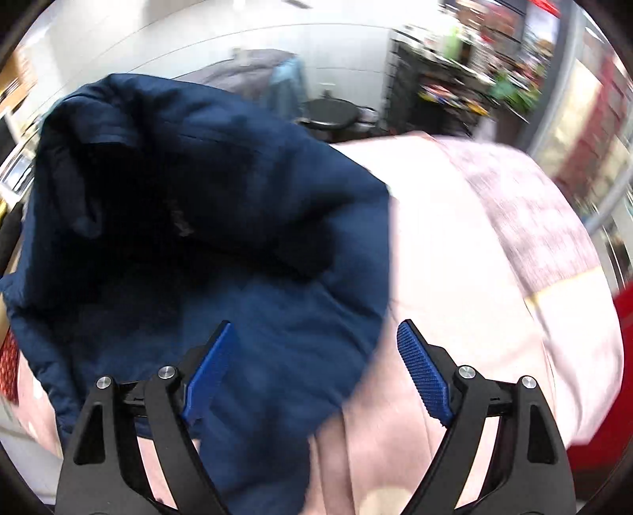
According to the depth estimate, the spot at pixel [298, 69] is 81.8 cm from the camera.
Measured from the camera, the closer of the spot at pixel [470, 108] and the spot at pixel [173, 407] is the spot at pixel [173, 407].
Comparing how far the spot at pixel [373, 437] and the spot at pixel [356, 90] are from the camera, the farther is the spot at pixel [356, 90].
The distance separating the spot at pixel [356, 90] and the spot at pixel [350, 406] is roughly 158.2 cm.
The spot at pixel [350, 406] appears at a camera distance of 21.5 cm.
